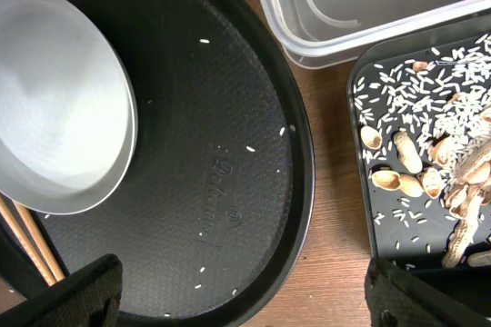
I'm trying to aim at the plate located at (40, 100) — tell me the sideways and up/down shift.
left by 18.3cm; up by 1.3cm
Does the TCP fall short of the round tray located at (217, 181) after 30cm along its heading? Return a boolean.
false
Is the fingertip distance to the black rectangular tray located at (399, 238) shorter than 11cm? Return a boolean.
false
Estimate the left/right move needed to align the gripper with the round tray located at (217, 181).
left by 2.1cm
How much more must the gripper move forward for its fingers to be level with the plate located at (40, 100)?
18.9cm
